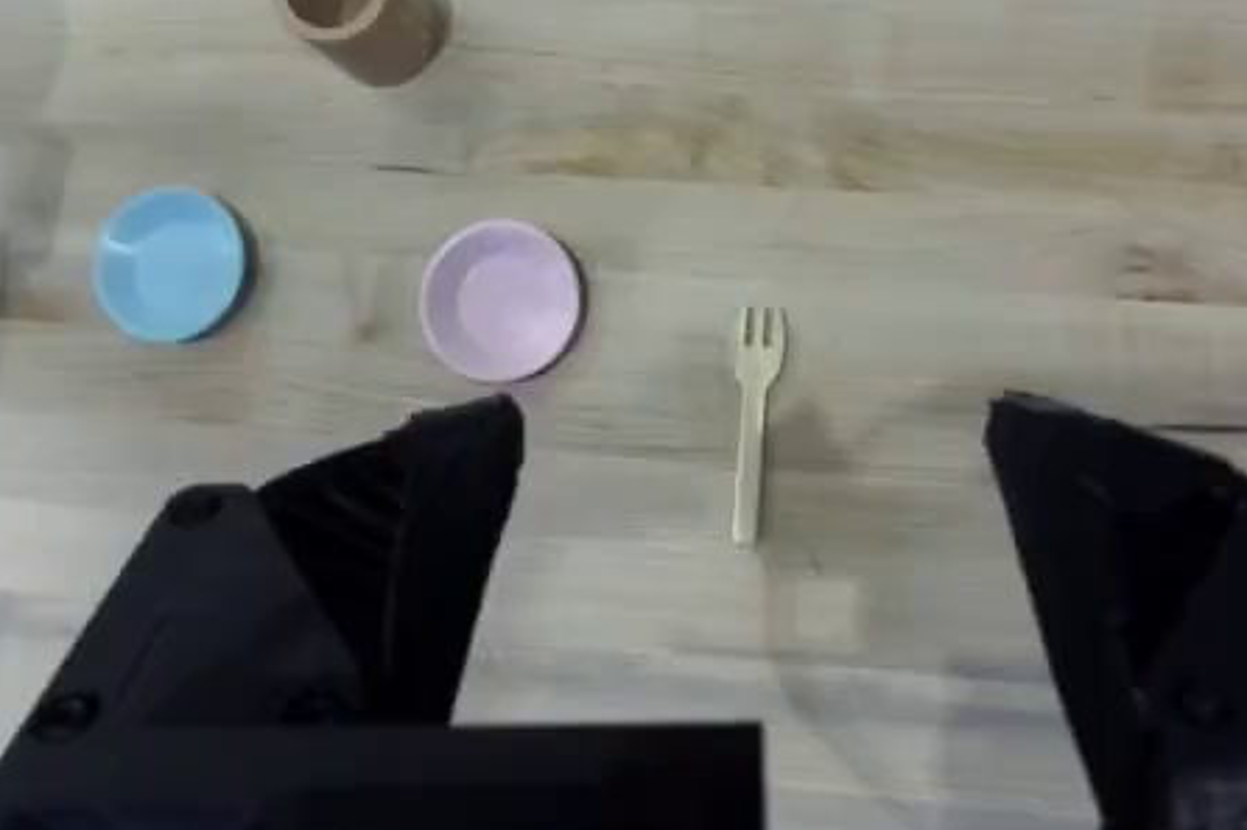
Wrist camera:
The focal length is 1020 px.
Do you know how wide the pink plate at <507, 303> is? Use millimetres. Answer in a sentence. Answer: Width-wise, the pink plate at <507, 303> comes in at 80 millimetres.
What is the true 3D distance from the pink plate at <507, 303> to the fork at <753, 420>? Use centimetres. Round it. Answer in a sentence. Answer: The pink plate at <507, 303> and the fork at <753, 420> sit about 13 centimetres from each other.
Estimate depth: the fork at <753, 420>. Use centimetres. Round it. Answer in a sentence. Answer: In camera coordinates, the fork at <753, 420> has a depth of 49 centimetres.
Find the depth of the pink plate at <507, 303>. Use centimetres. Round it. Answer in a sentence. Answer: The pink plate at <507, 303> appears at a camera distance of 50 centimetres.
